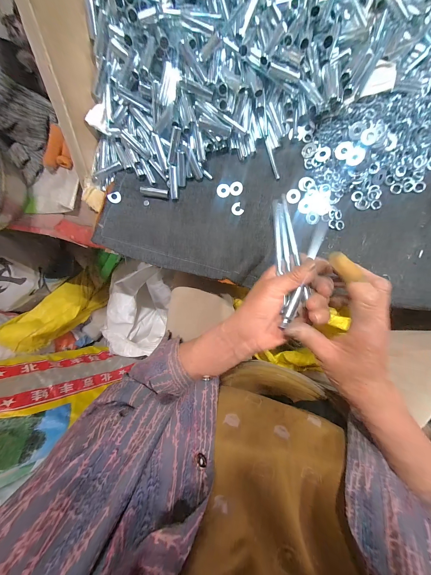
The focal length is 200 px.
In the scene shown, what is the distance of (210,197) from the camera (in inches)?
12.04

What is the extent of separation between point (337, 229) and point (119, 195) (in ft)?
1.070

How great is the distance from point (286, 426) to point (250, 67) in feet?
1.436

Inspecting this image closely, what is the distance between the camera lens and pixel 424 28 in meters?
0.250

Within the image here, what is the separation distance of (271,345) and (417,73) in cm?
37.9

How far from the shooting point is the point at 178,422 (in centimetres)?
19.4

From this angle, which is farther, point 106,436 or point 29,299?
point 29,299

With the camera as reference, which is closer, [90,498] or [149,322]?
[90,498]

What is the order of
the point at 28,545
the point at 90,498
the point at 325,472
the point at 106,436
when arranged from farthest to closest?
the point at 325,472 > the point at 106,436 > the point at 90,498 > the point at 28,545

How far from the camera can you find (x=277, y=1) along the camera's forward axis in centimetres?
23.5

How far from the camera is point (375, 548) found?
0.148 metres

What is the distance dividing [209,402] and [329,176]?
328 millimetres

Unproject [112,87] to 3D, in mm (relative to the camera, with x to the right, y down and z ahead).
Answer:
(-140, -273, 276)

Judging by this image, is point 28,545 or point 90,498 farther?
point 90,498

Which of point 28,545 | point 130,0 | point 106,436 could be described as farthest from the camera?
point 130,0

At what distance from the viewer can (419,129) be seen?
251 mm

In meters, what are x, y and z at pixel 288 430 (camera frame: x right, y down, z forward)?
(0.082, 0.162, 0.228)

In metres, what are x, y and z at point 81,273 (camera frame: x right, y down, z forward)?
(-0.524, -0.054, 0.789)

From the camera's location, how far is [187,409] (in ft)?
0.690

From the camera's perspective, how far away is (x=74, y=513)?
13.7 cm

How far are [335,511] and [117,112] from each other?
0.515 meters

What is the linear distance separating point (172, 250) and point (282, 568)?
31.6 cm

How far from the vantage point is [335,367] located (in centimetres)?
20.8
